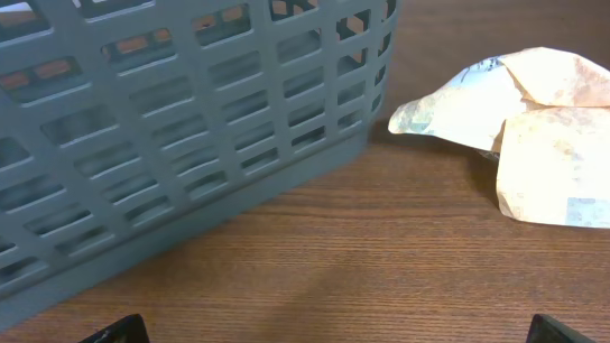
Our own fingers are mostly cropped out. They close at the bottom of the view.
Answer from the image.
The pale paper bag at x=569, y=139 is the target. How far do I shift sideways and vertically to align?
Jog 15.2 centimeters to the right and 0.8 centimeters up.

